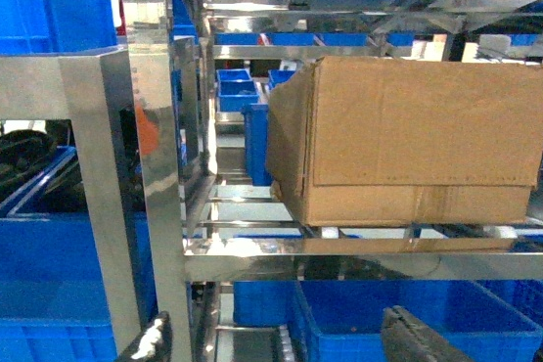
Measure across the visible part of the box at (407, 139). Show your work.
Real span ≈ 19.3 cm
Endpoints: (405, 223), (410, 61)
Apparent span = √((410 - 405)² + (223 - 61)²) = 162 px
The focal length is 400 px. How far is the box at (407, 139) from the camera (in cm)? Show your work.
Depth = focal length · real span / apparent span = 400 · 19.3 / 162 = 47.7 cm
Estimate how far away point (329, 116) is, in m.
0.457
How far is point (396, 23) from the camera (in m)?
0.935
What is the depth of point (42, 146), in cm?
119.0
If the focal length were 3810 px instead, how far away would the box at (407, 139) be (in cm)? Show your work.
Depth = focal length · real span / apparent span = 3810 · 19.3 / 162 = 453.9 cm
